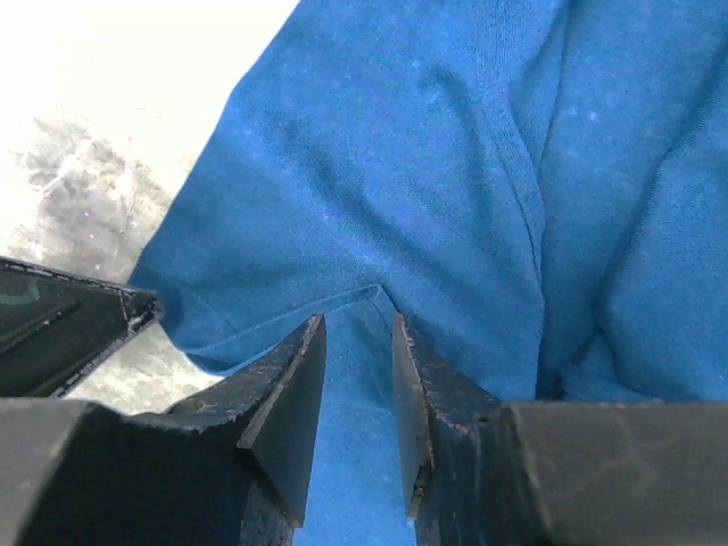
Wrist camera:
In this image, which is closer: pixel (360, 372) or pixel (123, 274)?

Pixel (360, 372).

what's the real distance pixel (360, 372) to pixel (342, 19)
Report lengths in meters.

0.138 m.

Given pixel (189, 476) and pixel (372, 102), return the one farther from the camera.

Pixel (372, 102).

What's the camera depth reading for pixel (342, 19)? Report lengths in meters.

0.170 m.

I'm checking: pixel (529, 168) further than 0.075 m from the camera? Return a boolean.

True

